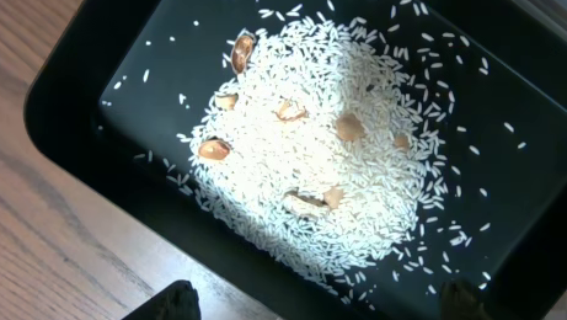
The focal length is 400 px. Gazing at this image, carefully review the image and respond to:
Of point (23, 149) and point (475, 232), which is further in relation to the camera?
point (23, 149)

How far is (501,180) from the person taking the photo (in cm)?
22.2

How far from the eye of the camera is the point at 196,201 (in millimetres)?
241

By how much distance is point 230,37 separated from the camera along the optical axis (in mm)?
228

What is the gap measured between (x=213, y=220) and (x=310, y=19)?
0.13 m

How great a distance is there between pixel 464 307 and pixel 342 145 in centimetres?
15.0

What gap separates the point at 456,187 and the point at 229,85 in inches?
5.66

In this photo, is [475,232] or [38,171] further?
[38,171]

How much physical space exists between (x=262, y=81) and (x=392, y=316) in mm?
160

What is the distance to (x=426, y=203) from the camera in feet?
0.74

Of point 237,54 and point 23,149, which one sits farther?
point 23,149

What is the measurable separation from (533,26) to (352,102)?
9.8cm

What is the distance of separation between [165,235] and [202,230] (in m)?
0.03

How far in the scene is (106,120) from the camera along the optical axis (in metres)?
0.24

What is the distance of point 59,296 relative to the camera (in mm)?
260

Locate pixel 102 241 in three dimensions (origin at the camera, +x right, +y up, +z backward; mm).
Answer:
(-110, -50, -253)

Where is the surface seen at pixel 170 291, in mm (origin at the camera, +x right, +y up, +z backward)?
(-23, -27, -85)

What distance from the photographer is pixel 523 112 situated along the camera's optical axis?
21.6 cm

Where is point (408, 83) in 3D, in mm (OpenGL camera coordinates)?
(71, 43, -221)

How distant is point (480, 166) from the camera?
22.2cm

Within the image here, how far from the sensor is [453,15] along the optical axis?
0.695 feet
